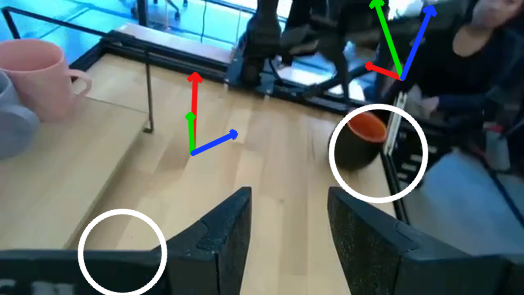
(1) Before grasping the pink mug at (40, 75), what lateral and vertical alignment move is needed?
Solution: left 32.5cm / up 2.8cm
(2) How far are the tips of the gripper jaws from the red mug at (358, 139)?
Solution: ~43.6cm
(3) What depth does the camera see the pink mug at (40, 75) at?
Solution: ~36.8cm
